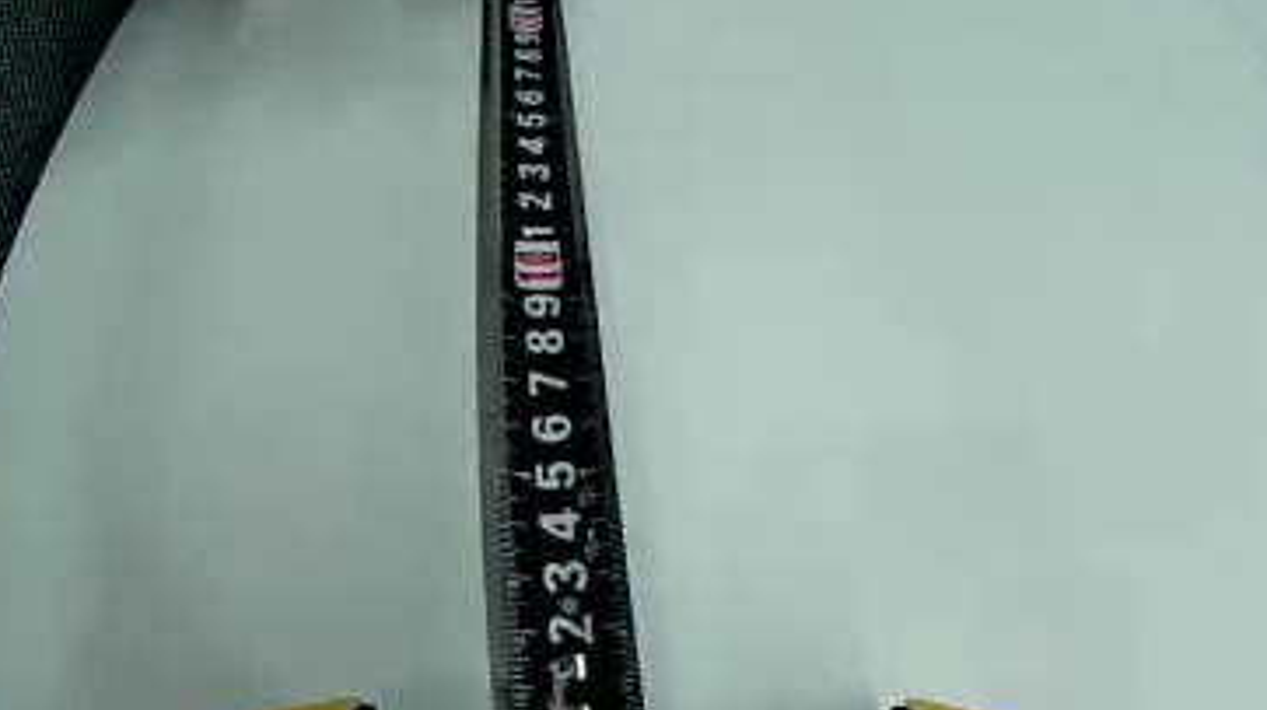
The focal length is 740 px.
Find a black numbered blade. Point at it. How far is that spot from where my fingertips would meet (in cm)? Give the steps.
Where the fingertips would meet: pixel (656, 683), depth ≈ 12.5 cm
Black numbered blade: pixel (568, 666), depth ≈ 12.6 cm
Forward = object depth - fingertip depth = 12.6 - 12.5 = 0.1 cm
Right of the fingertips ≈ -1.6 cm
Down from the fingertips ≈ -0.3 cm
Distance = sqrt(forward^2 + right^2 + down^2) = sqrt(0.1^2 + (-1.6)^2 + (-0.3)^2) = 1.6 cm
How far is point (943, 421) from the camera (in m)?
0.165
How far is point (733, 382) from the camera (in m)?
0.168
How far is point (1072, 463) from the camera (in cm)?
16.0
